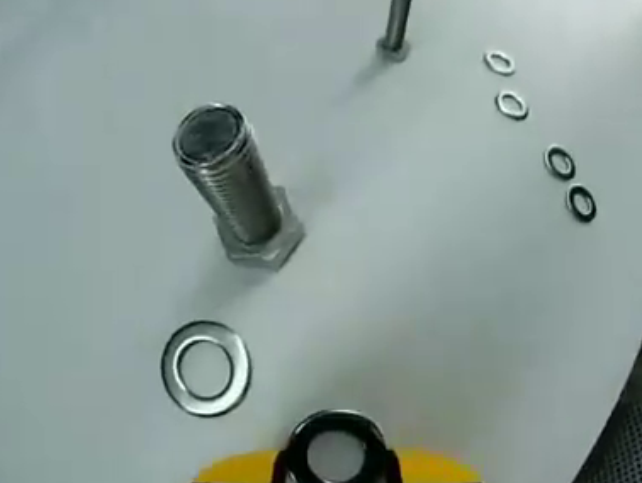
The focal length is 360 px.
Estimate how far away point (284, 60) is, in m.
0.15
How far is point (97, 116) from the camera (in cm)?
15.0
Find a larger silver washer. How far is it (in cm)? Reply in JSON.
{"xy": [206, 368], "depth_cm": 12.8}
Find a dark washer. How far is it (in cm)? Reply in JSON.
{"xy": [335, 454], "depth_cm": 12.2}
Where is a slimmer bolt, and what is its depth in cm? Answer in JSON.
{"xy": [399, 5], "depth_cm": 11.9}
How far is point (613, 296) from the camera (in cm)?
13.2
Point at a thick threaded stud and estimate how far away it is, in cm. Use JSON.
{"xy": [231, 184], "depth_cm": 8.1}
